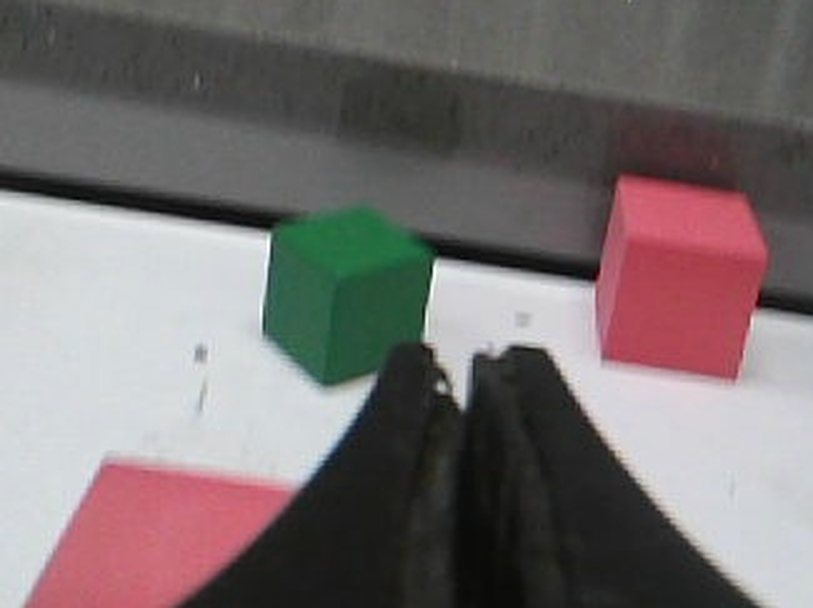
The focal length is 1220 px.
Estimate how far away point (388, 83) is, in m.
0.569
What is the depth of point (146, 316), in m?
0.511
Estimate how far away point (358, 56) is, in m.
0.565
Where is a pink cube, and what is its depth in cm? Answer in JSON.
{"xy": [684, 248], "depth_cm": 51.0}
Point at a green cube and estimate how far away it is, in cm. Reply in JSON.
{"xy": [348, 273], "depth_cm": 46.6}
